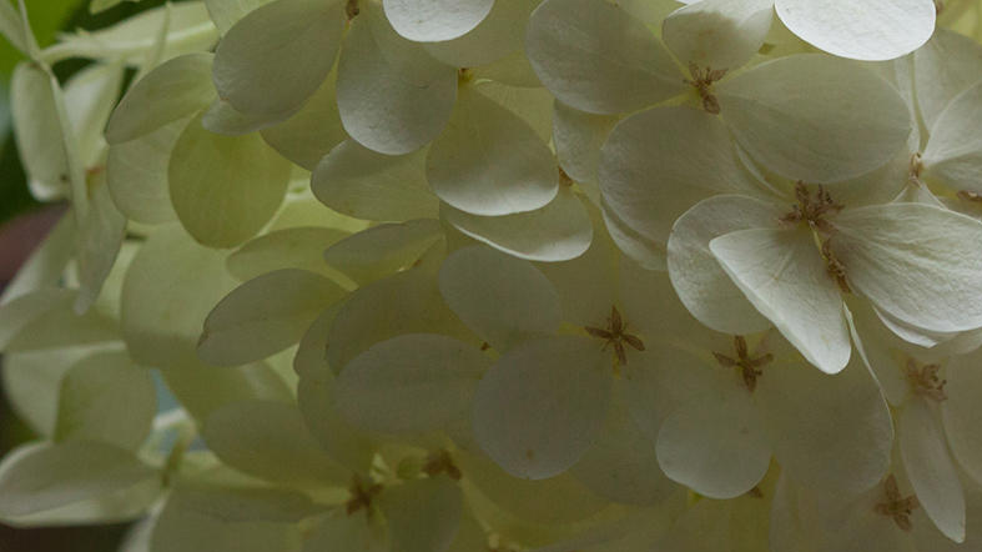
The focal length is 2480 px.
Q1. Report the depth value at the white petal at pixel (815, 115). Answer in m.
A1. Seen from the camera, the white petal at pixel (815, 115) lies at a depth of 0.269 m.

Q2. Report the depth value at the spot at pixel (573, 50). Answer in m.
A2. Seen from the camera, the spot at pixel (573, 50) lies at a depth of 0.266 m.

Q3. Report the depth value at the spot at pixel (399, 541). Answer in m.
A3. Seen from the camera, the spot at pixel (399, 541) lies at a depth of 0.280 m.

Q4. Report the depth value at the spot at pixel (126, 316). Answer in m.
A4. Seen from the camera, the spot at pixel (126, 316) lies at a depth of 0.293 m.

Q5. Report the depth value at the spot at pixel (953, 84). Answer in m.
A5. Seen from the camera, the spot at pixel (953, 84) lies at a depth of 0.281 m.

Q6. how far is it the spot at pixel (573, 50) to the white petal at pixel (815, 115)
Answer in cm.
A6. The Euclidean distance from the spot at pixel (573, 50) to the white petal at pixel (815, 115) measures 2.7 cm.

